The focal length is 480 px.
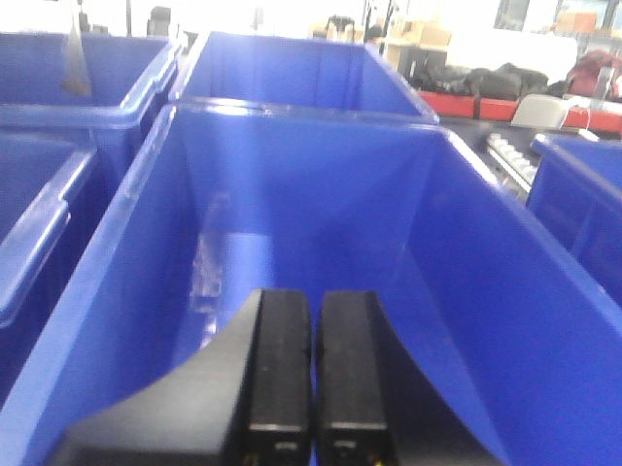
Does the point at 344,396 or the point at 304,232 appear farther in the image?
the point at 304,232

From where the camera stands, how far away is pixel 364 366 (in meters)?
0.085

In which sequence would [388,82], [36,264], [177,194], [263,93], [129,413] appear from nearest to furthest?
[129,413]
[36,264]
[177,194]
[388,82]
[263,93]

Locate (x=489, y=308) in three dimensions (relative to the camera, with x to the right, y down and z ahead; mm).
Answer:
(177, 90, 449)

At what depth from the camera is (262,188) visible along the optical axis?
612 millimetres

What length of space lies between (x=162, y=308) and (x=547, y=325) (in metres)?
0.341

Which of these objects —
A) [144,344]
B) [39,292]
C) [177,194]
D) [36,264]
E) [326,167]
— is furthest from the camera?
[326,167]

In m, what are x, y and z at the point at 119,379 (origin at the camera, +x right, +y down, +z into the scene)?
(-0.124, 0.115, 0.332)

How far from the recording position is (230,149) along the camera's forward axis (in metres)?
0.585

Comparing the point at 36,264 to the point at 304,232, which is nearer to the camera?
the point at 36,264

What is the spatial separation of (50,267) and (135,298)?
0.211 feet

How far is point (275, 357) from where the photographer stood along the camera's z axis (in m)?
0.092

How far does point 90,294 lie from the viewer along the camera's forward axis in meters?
0.277

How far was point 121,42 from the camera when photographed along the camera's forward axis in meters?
0.736

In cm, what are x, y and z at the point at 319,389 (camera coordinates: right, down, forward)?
(0.3, 3.0, 8.2)

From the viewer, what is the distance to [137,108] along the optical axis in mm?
477

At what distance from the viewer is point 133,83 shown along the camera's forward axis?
29.55 inches

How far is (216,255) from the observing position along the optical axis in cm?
59.3

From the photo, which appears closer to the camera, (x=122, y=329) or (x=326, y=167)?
(x=122, y=329)

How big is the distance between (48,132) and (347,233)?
0.374m

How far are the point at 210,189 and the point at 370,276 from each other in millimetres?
228

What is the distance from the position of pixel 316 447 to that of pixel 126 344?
309mm

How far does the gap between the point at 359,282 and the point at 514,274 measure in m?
0.202
